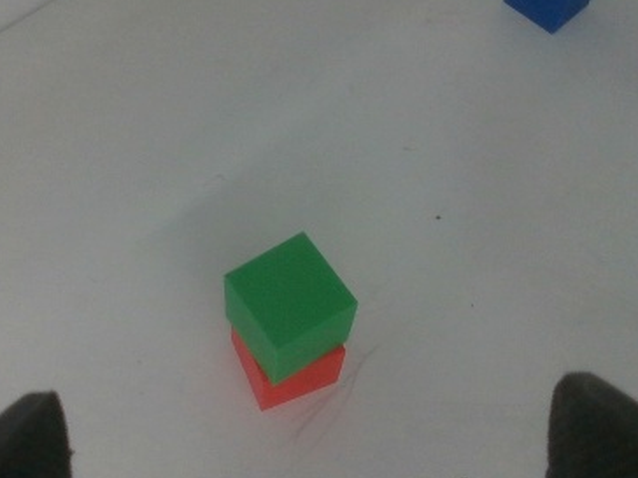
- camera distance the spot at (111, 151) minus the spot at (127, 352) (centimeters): 8.4
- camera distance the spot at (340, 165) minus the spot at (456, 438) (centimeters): 10.7
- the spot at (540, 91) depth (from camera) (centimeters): 62.8
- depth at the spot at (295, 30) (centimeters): 66.1
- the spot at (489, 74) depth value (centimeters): 63.7
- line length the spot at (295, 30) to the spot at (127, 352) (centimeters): 31.1
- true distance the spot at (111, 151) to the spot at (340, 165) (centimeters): 17.1
